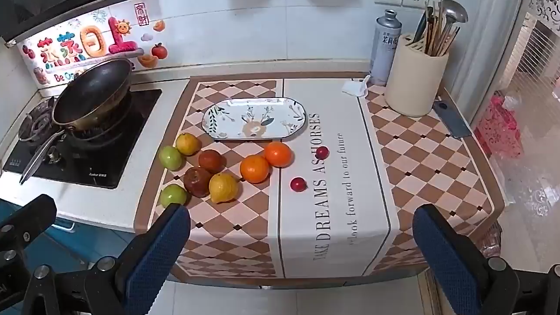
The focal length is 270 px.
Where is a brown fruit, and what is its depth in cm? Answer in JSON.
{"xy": [197, 179], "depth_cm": 52.5}
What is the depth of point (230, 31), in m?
0.778
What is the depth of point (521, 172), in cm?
59.9
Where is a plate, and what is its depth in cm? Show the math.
Location: (233, 118)
Opposite edges: (202, 121), (306, 117)
Size in the image = √((306 - 202)² + (121 - 117)²) = 104 px
Actual size ≈ 27.9 cm
Depth = focal length · actual size / size in the image = 270 · 27.9 / 104 = 72.4 cm
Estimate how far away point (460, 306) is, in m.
0.063
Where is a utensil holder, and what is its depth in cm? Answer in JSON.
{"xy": [415, 73], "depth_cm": 64.3}
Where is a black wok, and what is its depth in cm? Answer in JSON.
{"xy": [90, 97], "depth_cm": 69.1}
